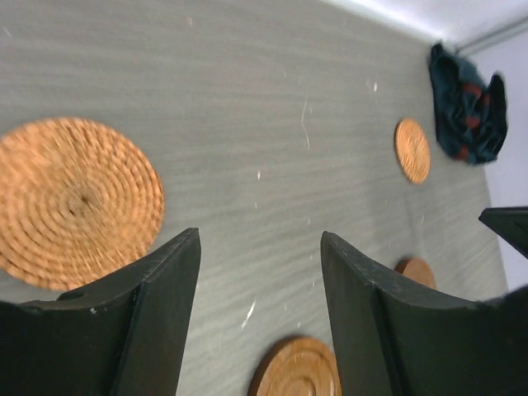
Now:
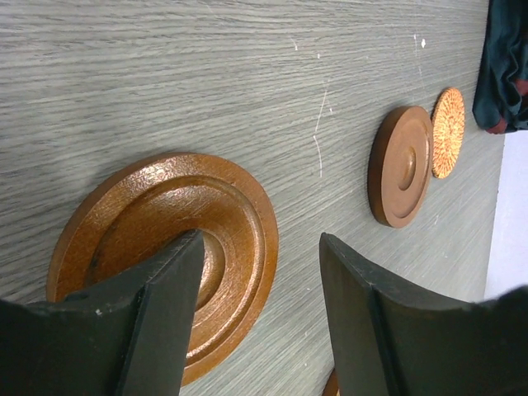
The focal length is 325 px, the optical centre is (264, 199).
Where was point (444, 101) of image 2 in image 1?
[403, 127]
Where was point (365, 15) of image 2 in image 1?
[326, 66]
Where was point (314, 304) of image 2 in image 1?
[315, 237]
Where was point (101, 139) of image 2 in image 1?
[192, 96]
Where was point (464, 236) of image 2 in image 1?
[462, 248]
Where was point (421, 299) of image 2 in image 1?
on the gripper
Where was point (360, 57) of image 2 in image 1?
[326, 87]
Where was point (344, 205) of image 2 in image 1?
[329, 173]
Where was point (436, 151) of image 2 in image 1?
[403, 159]
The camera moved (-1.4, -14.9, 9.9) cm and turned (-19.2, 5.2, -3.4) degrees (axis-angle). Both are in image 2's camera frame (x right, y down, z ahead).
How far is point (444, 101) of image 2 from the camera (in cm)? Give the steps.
Match in image 1: (403, 127)
Lens distortion: small
Corrected for the turn = (403, 127) rotated by (19.2, -5.2, 3.4) degrees = (393, 13)
Parallax in y = 13 - 101 = -88 px
Pixels from centre = 13 - 199 = -186 px
Depth = (focal length · move down - pixels from centre · move ahead) / parallax = (325 · (-14.9) - (-186) · 9.9) / (-88) = (-4842.5 - (-1841.4)) / (-88) = -3001.1 / (-88) = 34.1 cm
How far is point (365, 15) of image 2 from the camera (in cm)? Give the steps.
Match in image 1: (326, 66)
Lens distortion: small
Corrected for the turn = (326, 66) rotated by (19.2, -5.2, 3.4) degrees = (319, -80)
Parallax in y = -80 - 15 = -95 px
Pixels from centre = -80 - 199 = -279 px
Depth = (focal length · move down - pixels from centre · move ahead) / parallax = (325 · (-14.9) - (-279) · 9.9) / (-95) = (-4842.5 - (-2762.1)) / (-95) = -2080.4 / (-95) = 21.9 cm
